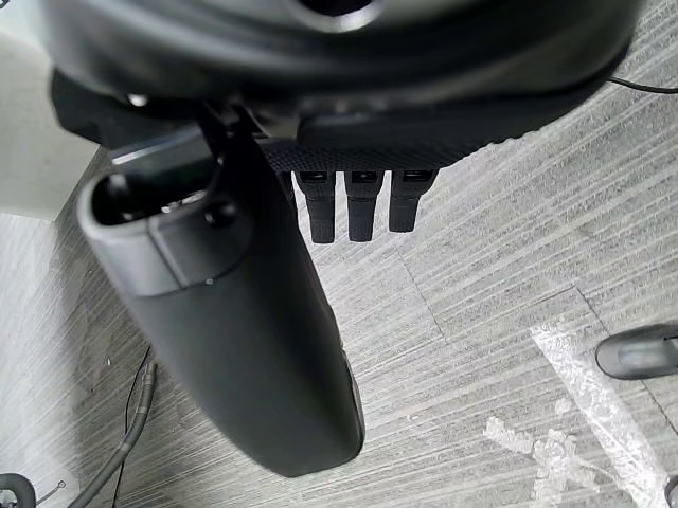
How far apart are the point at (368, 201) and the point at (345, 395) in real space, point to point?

0.087 m.

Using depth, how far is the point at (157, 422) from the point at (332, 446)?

1.347 m.

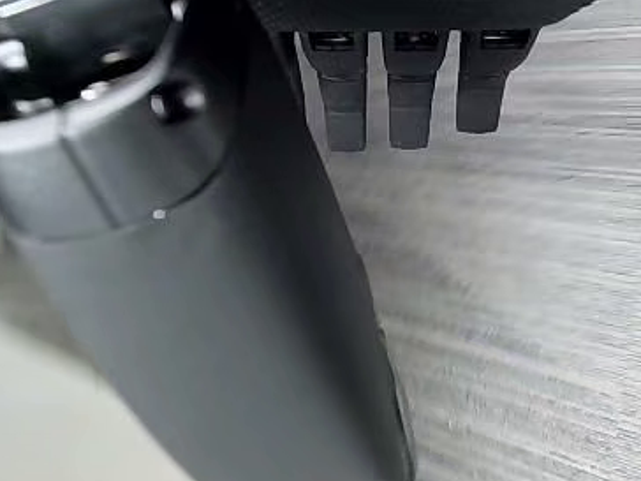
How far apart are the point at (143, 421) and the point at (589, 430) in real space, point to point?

0.577 m.

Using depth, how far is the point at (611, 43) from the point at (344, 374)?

0.587 m.

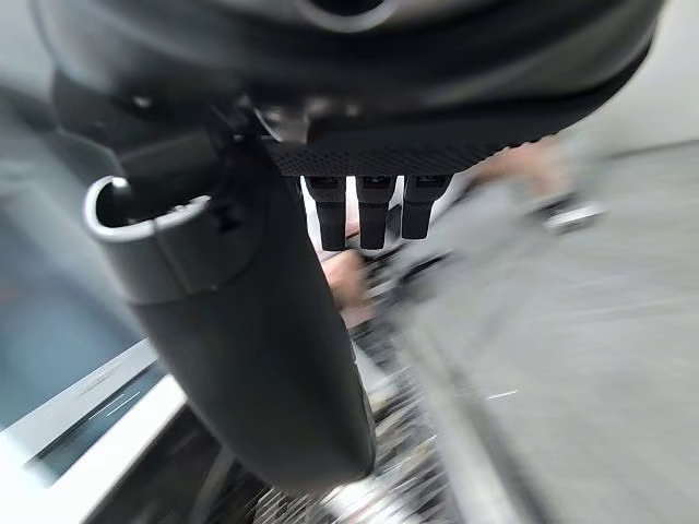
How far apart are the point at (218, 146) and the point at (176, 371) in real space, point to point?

0.042 m.

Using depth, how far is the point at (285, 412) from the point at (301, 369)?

0.010 m.

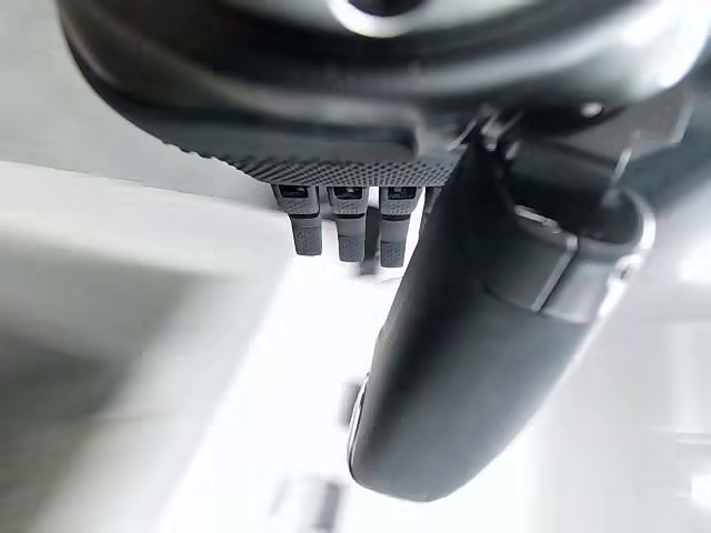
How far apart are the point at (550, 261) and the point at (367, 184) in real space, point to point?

0.045 m.

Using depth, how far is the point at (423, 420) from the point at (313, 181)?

0.056 m.

